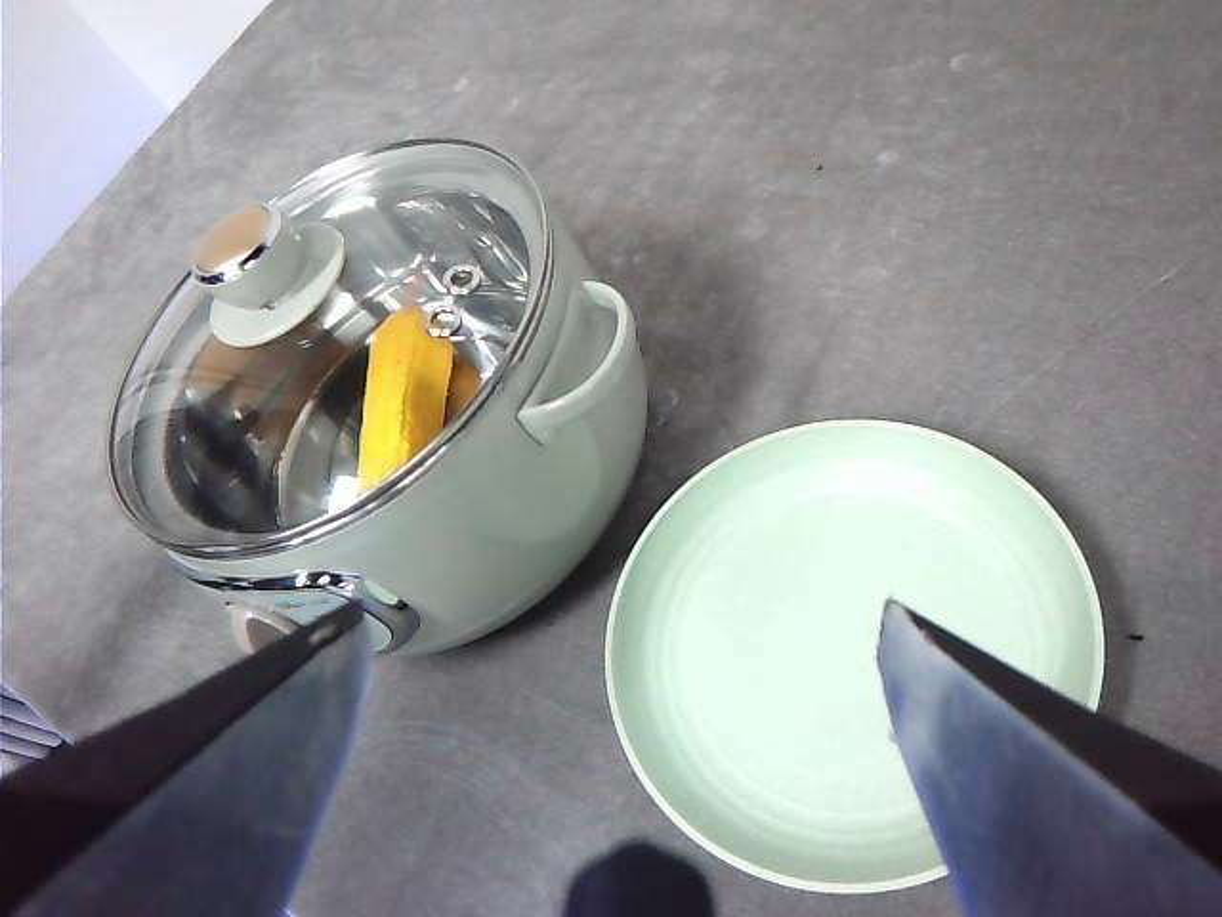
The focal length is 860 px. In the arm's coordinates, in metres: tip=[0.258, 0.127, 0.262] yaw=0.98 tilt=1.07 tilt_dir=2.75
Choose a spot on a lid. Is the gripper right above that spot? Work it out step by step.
Lid: pixel (346, 319)
Spot straight below the gripper: below the image
Gap right in the image ≈ -0.215 m
Gap up in the image ≈ 0.290 m
Image right, in the arm's axes = (cos(yaw), sin(yaw)) = (cos(0.98), sin(0.98)) = (0.557, 0.830)
Image up, in the arm's axes = (-sin(yaw), cos(yaw)) = (-0.830, 0.557)
Move = gap right × image right + gap up × image up = -0.215 × (0.557, 0.830) + 0.290 × (-0.830, 0.557) = (-0.360, -0.017) m
New position = tip + move = (0.258, 0.127) + (-0.360, -0.017) = (-0.102, 0.110) m
Length of the move = √((-0.360)² + (-0.017)²) = 0.360 m
Lined up (within 0.02 m)? 0.360 ≥ 0.02, so no
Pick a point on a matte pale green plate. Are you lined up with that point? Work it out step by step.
Matte pale green plate: pixel (850, 543)
Spot straight below the gripper: below the image
Gap right in the image ≈ 0.029 m
Gap up in the image ≈ 0.148 m
Image right, in the arm's axes = (cos(yaw), sin(yaw)) = (cos(0.98), sin(0.98)) = (0.557, 0.830)
Image up, in the arm's axes = (-sin(yaw), cos(yaw)) = (-0.830, 0.557)
Move = gap right × image right + gap up × image up = 0.029 × (0.557, 0.830) + 0.148 × (-0.830, 0.557) = (-0.107, 0.107) m
New position = tip + move = (0.258, 0.127) + (-0.107, 0.107) = (0.151, 0.234) m
Length of the move = √((-0.107)² + 0.107²) = 0.151 m
Lined up (within 0.02 m)? 0.151 ≥ 0.02, so no
